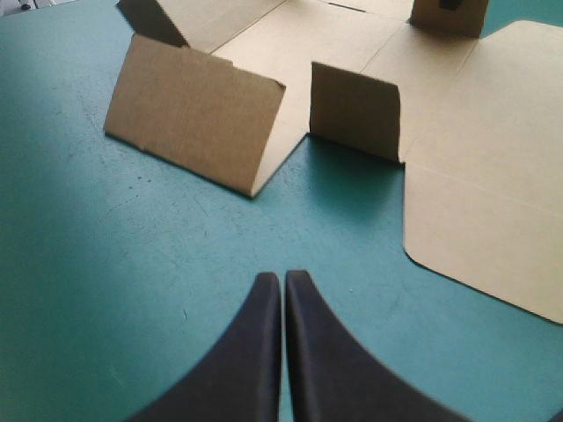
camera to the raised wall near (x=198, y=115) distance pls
~39.6 centimeters.
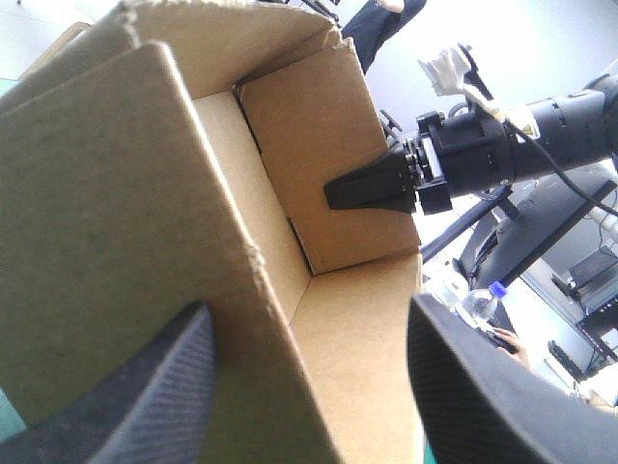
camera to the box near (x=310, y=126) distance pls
~34.2 centimeters.
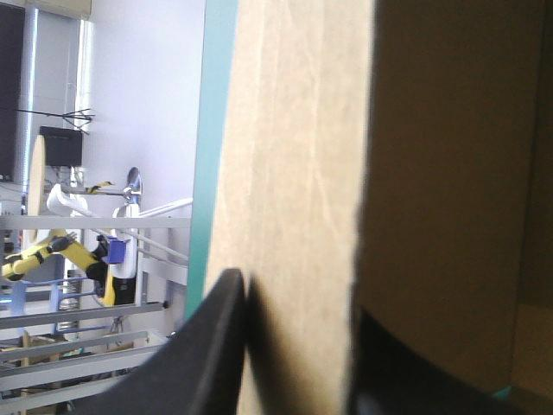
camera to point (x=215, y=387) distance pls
~6.7 centimeters.
